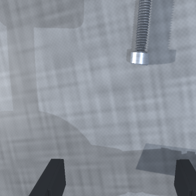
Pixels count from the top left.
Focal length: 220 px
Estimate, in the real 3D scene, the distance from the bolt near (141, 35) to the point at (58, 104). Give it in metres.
About 0.084 metres apart.
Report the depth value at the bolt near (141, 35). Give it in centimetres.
13.9 centimetres, roughly.
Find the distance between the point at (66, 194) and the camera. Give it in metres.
That's 0.189 metres.
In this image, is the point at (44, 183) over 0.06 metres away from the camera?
yes
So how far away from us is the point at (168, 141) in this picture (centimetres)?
Approximately 15.2 centimetres.
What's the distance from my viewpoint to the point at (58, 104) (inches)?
Maybe 7.0 inches.
